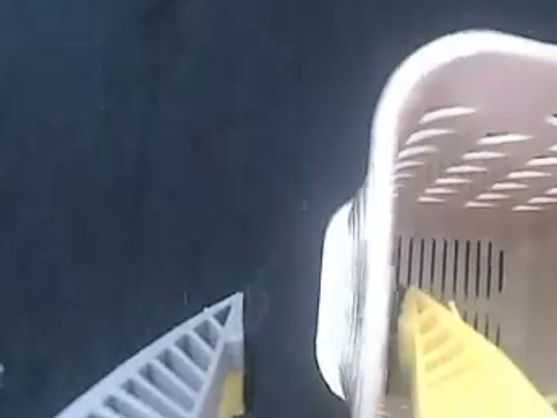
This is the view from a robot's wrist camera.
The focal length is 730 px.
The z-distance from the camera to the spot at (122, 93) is 255 millimeters.
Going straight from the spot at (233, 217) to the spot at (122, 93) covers 57 millimeters.
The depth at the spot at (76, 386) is 246 millimeters.
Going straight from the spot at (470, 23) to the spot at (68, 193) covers 150 millimeters.
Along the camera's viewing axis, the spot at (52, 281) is 250 millimeters out.
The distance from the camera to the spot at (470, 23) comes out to 254 millimeters.
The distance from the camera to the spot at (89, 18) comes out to 259 millimeters.
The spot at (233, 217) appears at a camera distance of 250 millimeters.
